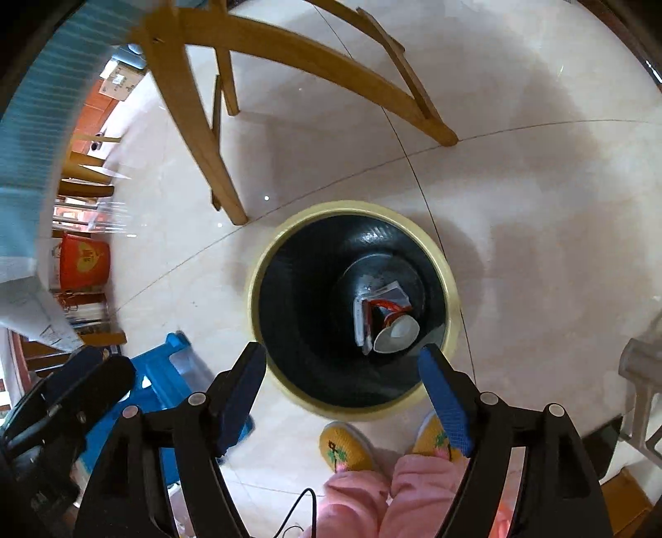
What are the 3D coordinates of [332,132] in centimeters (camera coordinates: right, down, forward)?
(-2.0, -31.1, 45.6)

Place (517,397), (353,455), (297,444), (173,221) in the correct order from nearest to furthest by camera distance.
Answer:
1. (517,397)
2. (353,455)
3. (297,444)
4. (173,221)

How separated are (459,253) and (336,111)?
0.382 meters

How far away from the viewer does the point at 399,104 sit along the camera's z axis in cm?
29.7

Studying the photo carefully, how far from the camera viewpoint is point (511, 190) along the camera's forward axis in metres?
0.355

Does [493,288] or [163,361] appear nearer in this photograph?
[493,288]

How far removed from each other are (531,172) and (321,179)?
41.1 cm

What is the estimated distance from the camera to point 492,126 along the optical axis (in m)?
0.357

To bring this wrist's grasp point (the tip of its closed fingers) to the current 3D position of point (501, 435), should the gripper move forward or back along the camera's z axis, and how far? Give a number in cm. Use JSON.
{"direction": "back", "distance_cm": 7.2}

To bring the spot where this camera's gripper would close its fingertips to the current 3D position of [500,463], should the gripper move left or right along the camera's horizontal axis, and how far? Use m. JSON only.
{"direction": "right", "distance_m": 0.043}

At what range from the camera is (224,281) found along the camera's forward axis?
0.561 meters

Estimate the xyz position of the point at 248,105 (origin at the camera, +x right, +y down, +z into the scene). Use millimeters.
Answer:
(-248, -477, 524)

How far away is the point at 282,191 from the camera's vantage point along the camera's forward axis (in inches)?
19.43

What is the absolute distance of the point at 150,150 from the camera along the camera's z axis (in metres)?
0.701

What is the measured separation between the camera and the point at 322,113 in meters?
0.460

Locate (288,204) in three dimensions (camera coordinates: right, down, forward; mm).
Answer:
(-108, -161, 490)

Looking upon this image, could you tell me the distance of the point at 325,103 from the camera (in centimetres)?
45.8

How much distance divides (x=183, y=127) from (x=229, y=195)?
0.610ft

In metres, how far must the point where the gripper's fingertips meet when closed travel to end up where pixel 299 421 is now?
0.469

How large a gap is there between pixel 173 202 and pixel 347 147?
0.563 meters

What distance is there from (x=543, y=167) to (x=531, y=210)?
0.102 meters

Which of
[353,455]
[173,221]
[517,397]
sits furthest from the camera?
[173,221]

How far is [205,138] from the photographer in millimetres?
255

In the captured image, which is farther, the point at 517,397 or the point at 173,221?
the point at 173,221

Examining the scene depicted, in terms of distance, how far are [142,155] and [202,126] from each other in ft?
2.959

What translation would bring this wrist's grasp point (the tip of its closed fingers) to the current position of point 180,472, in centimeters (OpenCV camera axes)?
(-4.5, 1.5, -8.5)
